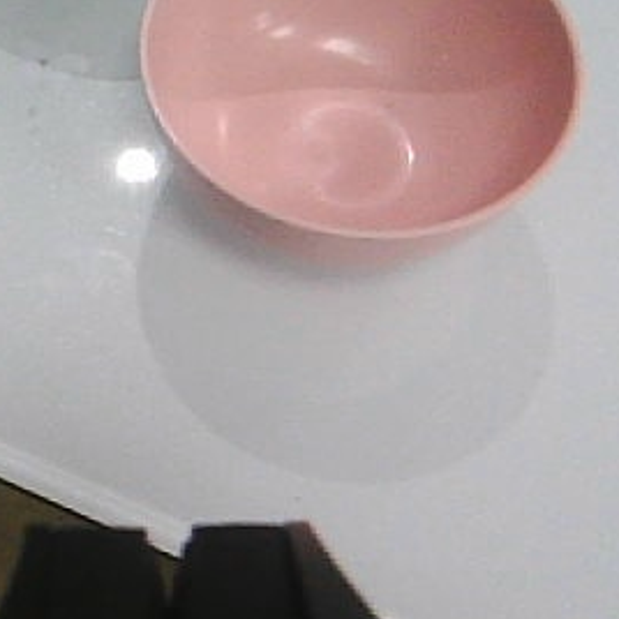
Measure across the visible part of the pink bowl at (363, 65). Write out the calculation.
Actual span ≈ 13.3 cm
Opposite edges: (144, 64), (576, 64)
Span in the image = 576 - 144 = 432 px
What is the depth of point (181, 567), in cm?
10.3
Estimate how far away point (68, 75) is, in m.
0.42
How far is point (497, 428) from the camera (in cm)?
35.6
